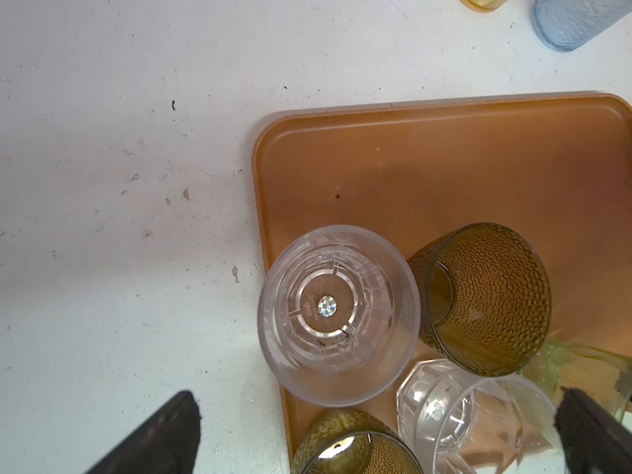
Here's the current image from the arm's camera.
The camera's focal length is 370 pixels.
Q1. Is the separation between point column 509, row 337 and the camera under 33 centimeters? Write 1 for yes and 0 for no.
A1. 1

Q2. Please determine how far apart point column 78, row 423 and point column 318, row 174 are. [cm] No need to be exact.
A2. 21 centimeters.

Q3. Which is closer: point column 78, row 423, point column 387, row 70?
A3. Point column 78, row 423.

Q4. In three-dimensional space, how far apart are point column 311, row 435 and point column 194, row 219, in cm? No need to be exact.
A4. 16 centimeters.

Q5. Work out how far point column 509, row 337 is from point column 27, row 244. [cm] No need to be exact.
A5. 31 centimeters.

Q6. Please tell me the depth of point column 194, row 219 as seen from the camera. [cm] No need to be exact.
A6. 28 centimeters.

